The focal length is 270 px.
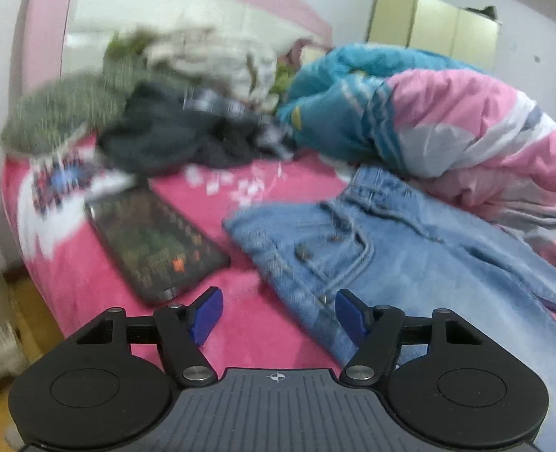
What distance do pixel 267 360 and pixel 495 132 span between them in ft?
1.55

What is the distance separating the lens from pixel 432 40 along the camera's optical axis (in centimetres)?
146.2

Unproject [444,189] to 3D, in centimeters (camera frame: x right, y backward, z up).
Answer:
(30.6, -43.8, 6.8)

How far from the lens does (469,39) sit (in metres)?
1.31

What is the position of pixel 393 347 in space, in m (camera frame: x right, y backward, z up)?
(0.035, -0.072, -0.036)

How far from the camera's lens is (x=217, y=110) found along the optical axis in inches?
15.79

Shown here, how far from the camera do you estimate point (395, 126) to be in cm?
39.2

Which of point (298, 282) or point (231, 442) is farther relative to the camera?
point (298, 282)

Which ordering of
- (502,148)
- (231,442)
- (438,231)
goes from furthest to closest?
1. (502,148)
2. (438,231)
3. (231,442)

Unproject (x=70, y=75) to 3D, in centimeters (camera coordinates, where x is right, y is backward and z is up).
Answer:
(-42.9, -38.2, 31.3)

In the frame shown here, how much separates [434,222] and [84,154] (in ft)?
1.63

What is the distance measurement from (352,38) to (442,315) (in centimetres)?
209.8

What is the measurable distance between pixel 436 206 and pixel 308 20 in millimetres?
1190

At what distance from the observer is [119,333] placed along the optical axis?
0.07 meters

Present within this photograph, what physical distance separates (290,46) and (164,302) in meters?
1.23

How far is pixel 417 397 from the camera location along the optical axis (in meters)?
0.05

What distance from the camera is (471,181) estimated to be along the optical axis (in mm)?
392

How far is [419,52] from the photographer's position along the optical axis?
0.49 m

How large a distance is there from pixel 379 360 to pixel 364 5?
2321 millimetres

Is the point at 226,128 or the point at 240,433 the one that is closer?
the point at 240,433

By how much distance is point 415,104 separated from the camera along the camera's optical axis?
1.169ft

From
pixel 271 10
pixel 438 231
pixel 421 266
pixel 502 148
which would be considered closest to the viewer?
pixel 421 266

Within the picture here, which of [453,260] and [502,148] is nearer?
[453,260]
